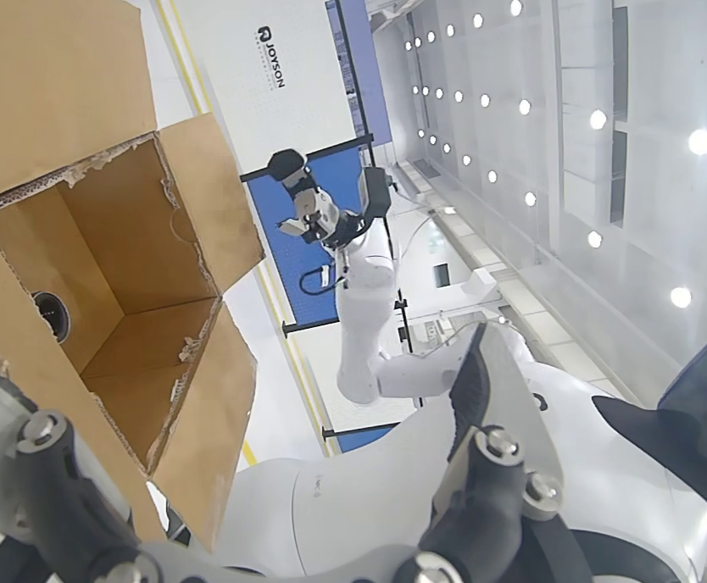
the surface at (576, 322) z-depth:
6.105 m
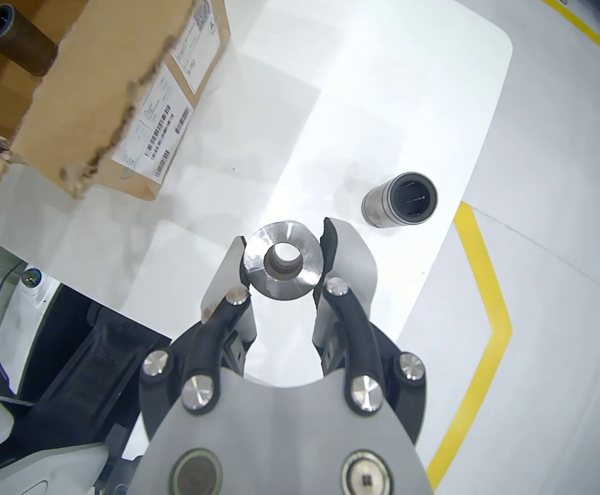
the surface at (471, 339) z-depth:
0.856 m
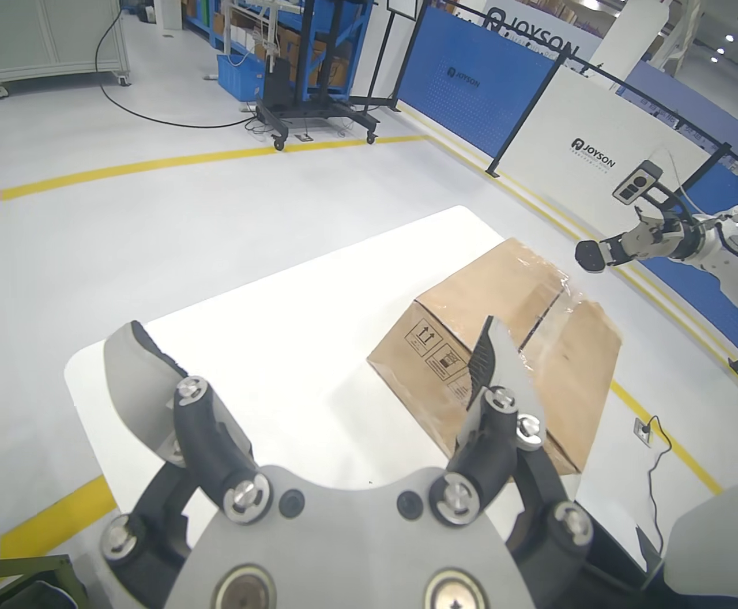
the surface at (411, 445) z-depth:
0.385 m
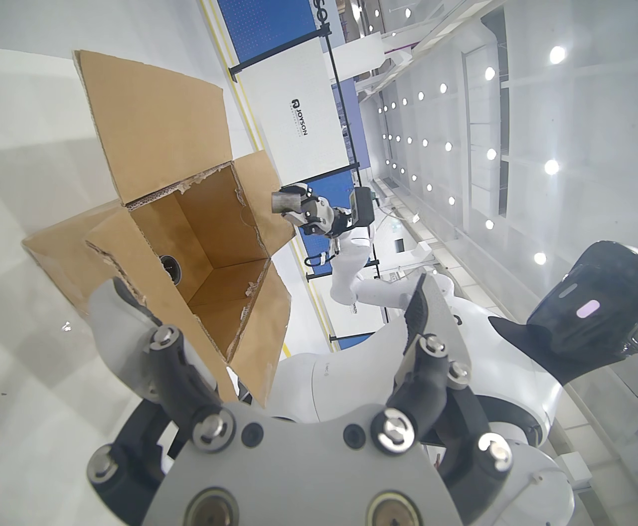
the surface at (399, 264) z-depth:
6.401 m
